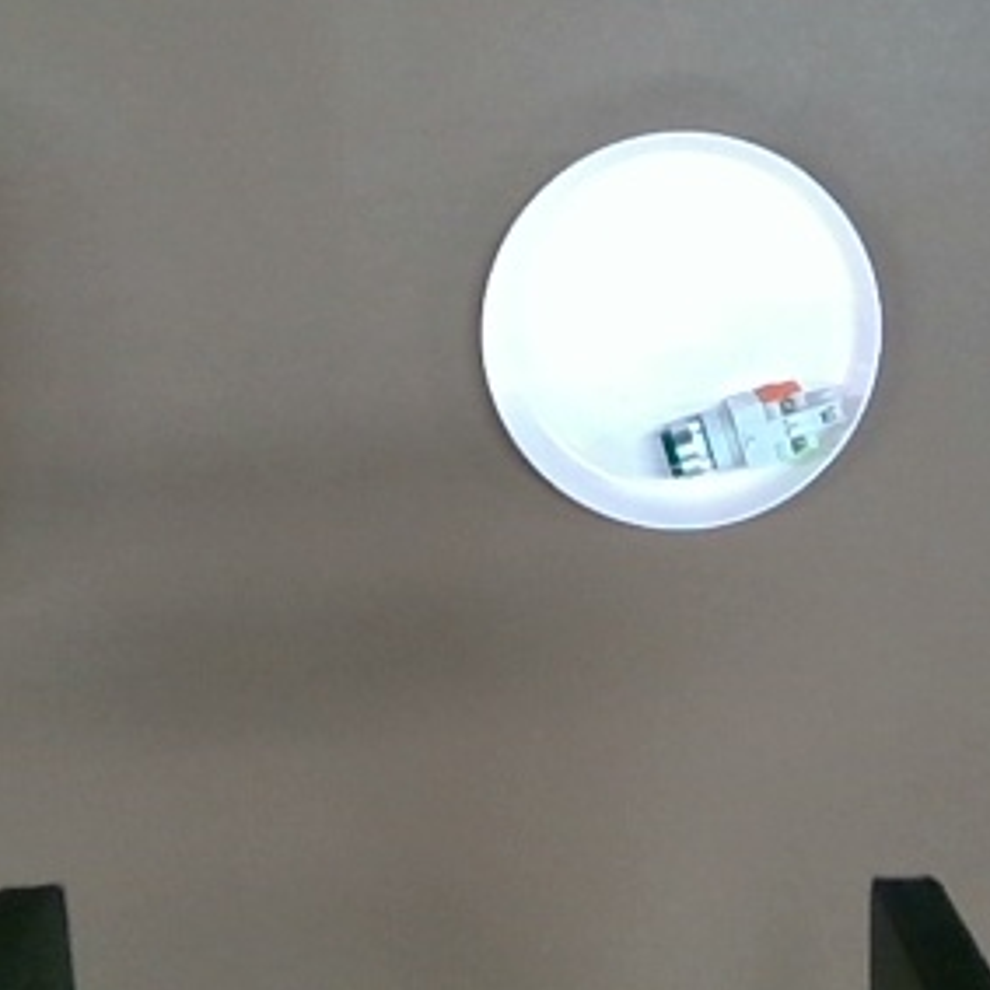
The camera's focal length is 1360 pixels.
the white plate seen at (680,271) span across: 184 mm
